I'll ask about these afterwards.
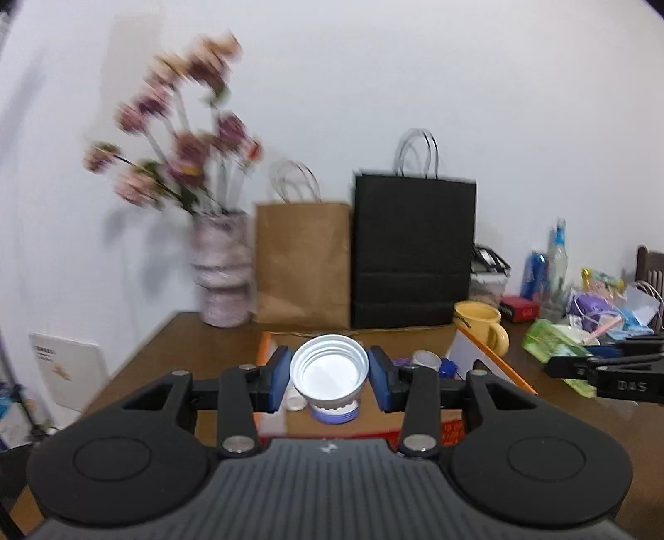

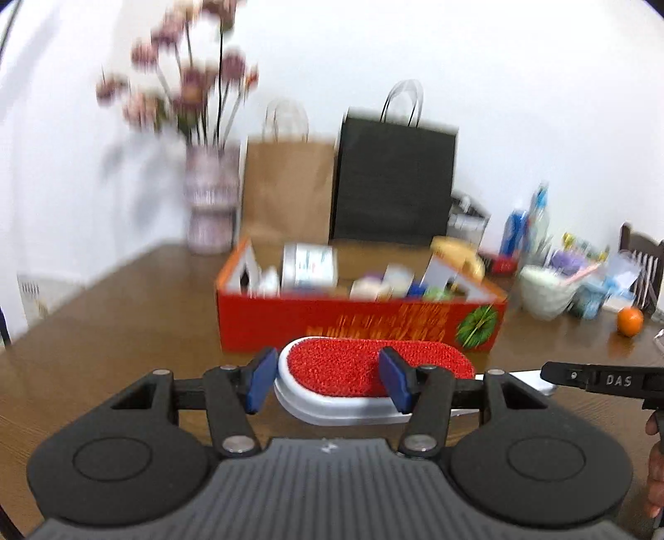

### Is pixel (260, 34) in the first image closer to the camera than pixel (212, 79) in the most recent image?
no

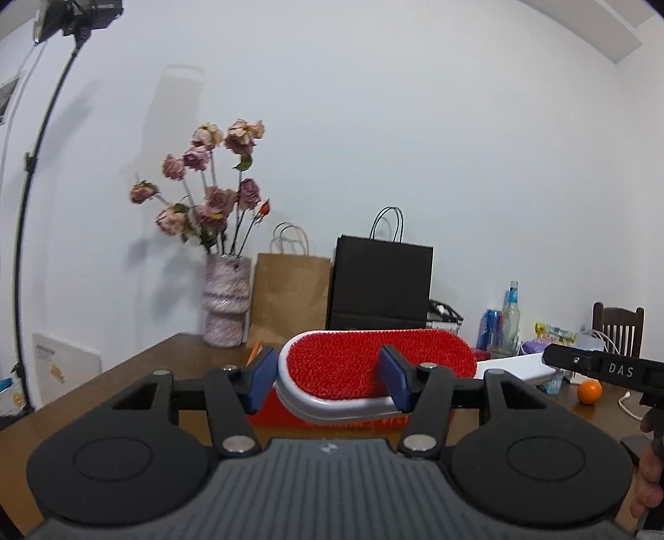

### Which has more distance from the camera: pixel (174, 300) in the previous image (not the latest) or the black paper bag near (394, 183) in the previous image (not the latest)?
the black paper bag near (394, 183) in the previous image (not the latest)

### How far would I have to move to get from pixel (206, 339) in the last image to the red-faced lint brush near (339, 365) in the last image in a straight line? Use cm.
73.0 cm

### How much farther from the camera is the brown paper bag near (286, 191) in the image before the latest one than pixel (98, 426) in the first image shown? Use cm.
61.9 cm

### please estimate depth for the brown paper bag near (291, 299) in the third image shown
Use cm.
82.5 cm

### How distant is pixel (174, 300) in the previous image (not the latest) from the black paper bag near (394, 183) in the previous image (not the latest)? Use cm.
48.8 cm

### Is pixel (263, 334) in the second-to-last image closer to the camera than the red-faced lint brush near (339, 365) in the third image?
no

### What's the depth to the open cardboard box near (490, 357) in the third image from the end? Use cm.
41.2 cm

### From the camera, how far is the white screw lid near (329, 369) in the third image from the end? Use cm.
14.4 cm

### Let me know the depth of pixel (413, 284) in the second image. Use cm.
51.4 cm

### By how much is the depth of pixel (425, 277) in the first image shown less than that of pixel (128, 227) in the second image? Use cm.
10.6 cm

